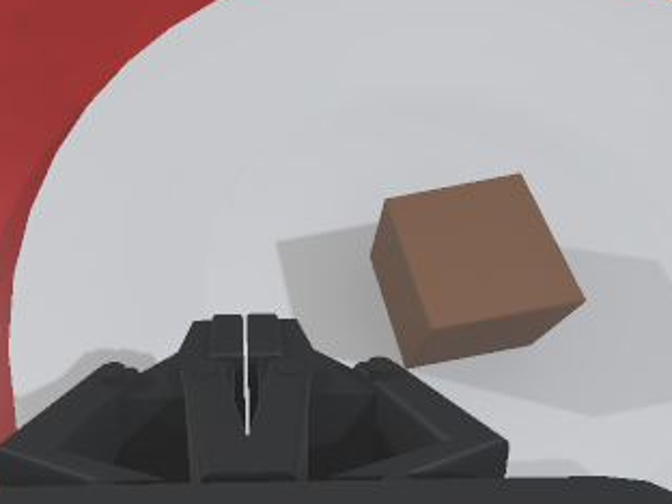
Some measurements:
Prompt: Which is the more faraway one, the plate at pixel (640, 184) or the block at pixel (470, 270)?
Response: the plate

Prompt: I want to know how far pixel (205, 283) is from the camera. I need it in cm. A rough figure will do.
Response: 17 cm

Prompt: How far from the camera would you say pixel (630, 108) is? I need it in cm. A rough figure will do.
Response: 21 cm

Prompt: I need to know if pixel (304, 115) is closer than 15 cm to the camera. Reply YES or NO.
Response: NO

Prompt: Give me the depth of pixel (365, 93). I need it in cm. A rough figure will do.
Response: 21 cm

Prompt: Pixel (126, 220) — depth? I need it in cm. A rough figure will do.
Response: 17 cm

